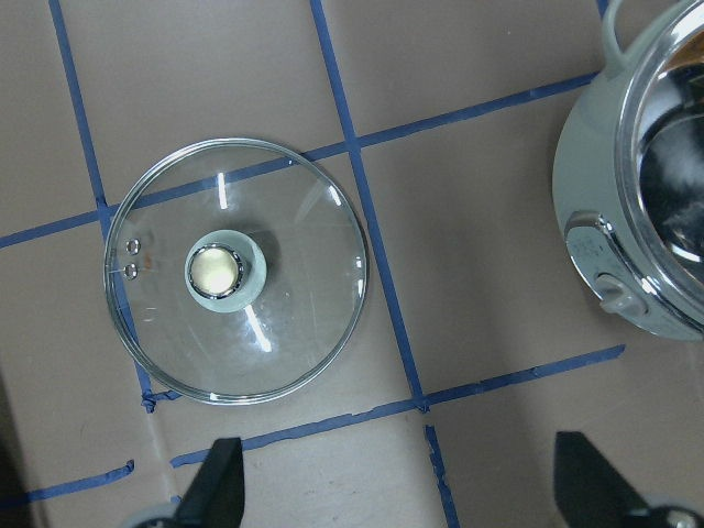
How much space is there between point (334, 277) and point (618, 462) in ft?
0.966

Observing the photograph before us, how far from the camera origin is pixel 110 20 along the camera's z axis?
470mm

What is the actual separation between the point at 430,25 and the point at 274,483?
1.421 ft

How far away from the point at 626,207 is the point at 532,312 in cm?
14.5

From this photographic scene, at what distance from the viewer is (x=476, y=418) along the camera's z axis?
44.8cm

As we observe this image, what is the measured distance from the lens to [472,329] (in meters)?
0.448

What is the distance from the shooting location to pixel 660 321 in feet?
1.195

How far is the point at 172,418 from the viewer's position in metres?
0.464

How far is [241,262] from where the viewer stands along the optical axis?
0.406 m

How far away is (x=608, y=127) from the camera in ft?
1.100

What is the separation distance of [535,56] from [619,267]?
211 mm

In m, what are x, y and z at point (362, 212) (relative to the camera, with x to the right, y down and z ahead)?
(0.005, -0.045, 0.455)

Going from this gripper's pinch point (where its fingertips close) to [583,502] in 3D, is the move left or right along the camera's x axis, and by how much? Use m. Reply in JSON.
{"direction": "right", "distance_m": 0.045}

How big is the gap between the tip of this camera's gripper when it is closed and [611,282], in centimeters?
26.5

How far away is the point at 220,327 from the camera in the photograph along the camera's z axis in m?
0.462

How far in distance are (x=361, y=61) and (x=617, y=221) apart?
25.9 centimetres

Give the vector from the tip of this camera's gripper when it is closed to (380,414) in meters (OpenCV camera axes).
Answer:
(0.009, 0.076, 0.292)

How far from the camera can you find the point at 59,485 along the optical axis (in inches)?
18.45

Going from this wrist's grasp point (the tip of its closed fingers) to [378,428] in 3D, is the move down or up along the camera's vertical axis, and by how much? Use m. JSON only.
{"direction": "down", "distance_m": 0.089}

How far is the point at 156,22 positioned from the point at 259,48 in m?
0.100

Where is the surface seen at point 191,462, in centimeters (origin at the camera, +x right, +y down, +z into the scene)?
(-15.0, 18.1, 46.2)

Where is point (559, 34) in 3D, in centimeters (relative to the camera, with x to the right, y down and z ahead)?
(17.8, -20.1, 44.6)
